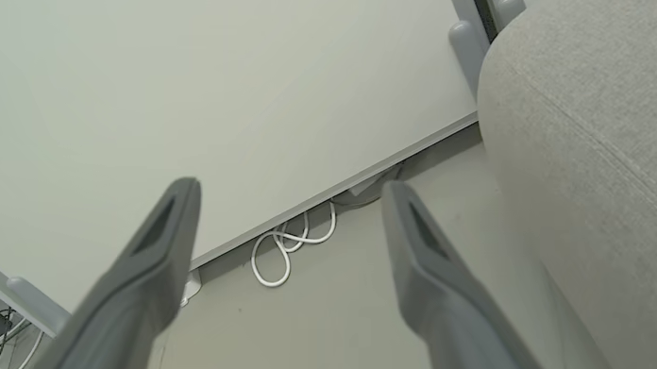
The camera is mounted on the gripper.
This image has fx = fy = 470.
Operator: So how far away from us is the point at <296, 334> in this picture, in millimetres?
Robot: About 746 mm
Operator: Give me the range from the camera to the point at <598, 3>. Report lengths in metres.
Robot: About 0.358 m
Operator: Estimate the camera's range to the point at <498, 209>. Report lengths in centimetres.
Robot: About 73.1 cm
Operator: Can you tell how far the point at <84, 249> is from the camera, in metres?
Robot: About 0.854 m
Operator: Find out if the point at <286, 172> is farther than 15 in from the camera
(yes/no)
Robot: Yes
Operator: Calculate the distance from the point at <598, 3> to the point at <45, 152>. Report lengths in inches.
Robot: About 30.7 in
